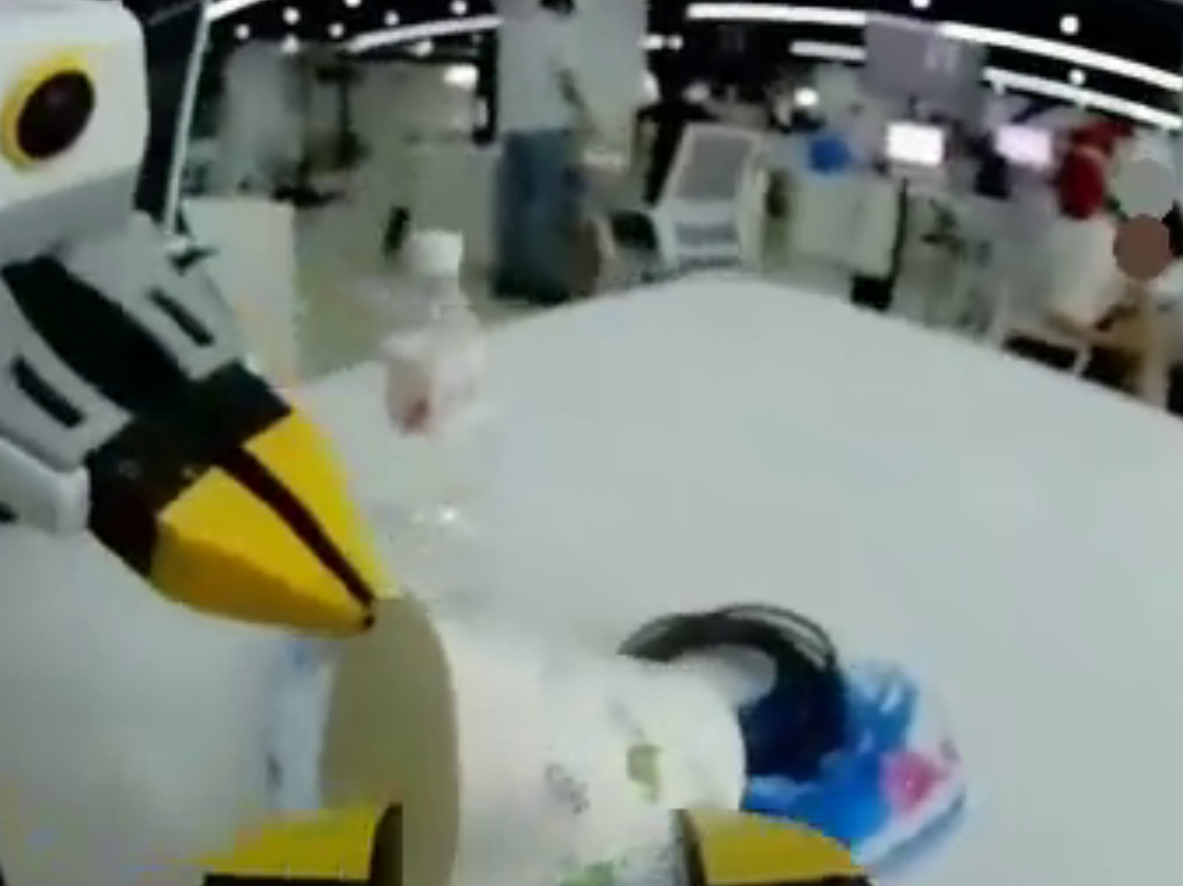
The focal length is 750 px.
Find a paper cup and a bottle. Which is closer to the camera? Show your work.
Paper cup: pixel (533, 761), depth ≈ 12.4 cm
Bottle: pixel (432, 358), depth ≈ 41.3 cm
Depths: 12.4 < 41.3
Answer: paper cup
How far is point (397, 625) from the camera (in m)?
0.144
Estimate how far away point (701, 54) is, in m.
3.048
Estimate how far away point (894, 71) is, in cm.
259.5
